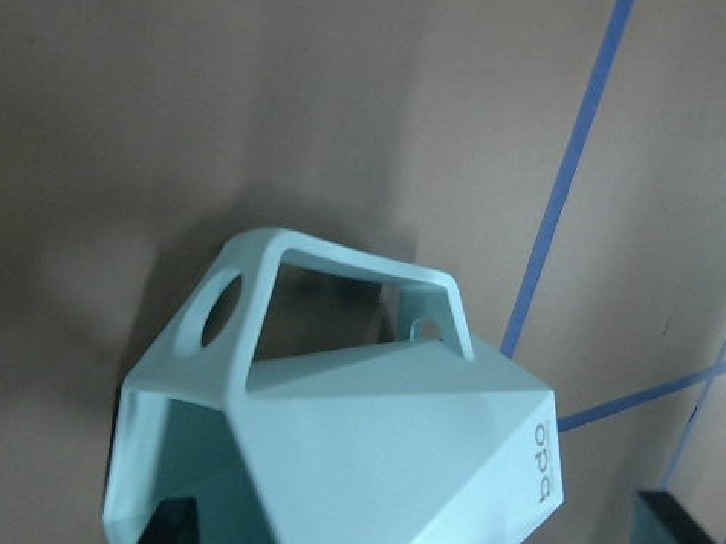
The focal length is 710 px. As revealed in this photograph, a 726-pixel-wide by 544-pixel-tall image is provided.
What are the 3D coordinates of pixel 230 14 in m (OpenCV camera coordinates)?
(-0.028, -0.055, 0.149)

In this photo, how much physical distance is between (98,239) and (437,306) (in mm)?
97

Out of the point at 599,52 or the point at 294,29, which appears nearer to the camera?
the point at 294,29

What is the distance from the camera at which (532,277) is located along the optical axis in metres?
0.271

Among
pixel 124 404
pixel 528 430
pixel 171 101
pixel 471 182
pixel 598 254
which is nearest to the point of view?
pixel 171 101

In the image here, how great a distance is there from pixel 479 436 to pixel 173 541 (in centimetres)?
7.9

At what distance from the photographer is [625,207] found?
0.295 meters

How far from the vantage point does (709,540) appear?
125 millimetres

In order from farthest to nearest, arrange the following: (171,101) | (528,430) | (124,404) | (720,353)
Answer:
(720,353) > (528,430) > (124,404) > (171,101)

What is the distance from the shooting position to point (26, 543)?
0.561 ft

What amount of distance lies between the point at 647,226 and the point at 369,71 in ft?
0.616

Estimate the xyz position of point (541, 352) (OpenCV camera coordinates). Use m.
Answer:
(0.075, 0.034, 0.300)

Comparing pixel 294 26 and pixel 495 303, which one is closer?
pixel 294 26

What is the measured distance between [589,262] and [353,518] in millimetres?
189

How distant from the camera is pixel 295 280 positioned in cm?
19.2

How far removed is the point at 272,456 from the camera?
13.7cm

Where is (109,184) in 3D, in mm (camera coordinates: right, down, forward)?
(-53, -18, 147)

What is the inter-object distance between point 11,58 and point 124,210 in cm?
3.8

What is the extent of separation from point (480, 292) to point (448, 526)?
0.359 ft

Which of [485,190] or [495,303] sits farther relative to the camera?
[495,303]

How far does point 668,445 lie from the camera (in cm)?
46.2

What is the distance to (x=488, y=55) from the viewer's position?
205 mm

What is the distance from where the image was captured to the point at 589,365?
336mm
